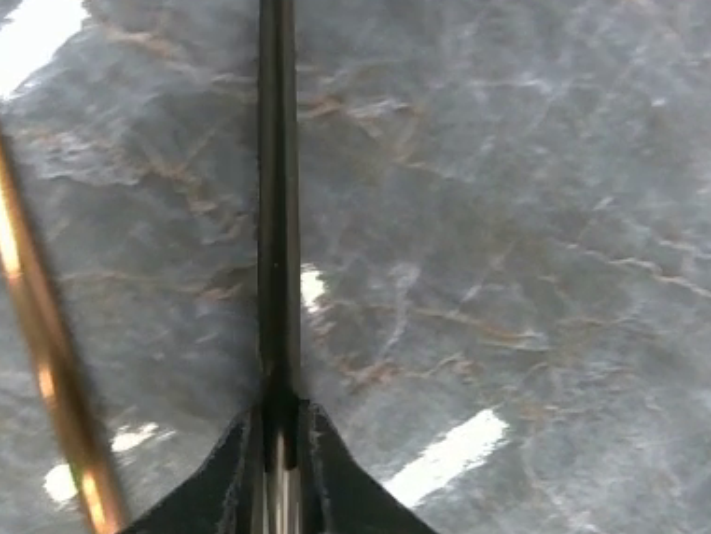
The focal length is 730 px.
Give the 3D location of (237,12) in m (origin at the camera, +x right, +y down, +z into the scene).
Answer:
(-0.019, -0.041, 0.121)

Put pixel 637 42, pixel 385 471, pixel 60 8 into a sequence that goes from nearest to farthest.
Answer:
pixel 60 8 → pixel 637 42 → pixel 385 471

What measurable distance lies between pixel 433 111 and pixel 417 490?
0.083m

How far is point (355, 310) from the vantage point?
0.474ft

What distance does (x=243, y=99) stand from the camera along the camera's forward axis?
0.413 ft

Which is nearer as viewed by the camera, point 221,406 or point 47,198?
point 47,198

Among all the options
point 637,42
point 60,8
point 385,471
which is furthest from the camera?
point 385,471

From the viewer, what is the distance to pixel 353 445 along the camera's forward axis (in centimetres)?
15.6

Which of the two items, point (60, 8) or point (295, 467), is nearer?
point (60, 8)

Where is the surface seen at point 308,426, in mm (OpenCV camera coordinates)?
(-8, 28, 126)

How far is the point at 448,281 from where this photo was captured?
0.147 meters

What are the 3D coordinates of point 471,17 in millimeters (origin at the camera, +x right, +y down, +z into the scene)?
(19, -42, 130)

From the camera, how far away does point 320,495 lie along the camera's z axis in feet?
0.308

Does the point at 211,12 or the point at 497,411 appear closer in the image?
the point at 211,12

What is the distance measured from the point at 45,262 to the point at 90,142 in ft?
0.076

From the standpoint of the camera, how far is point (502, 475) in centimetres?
16.8

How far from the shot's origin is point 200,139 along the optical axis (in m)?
0.126

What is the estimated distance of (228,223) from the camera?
13.3 centimetres

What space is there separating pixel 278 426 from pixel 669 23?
104 millimetres

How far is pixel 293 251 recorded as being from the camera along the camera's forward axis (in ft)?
0.449

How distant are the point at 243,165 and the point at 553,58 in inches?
2.29

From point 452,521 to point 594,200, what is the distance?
0.079 meters

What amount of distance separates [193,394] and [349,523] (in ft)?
0.220
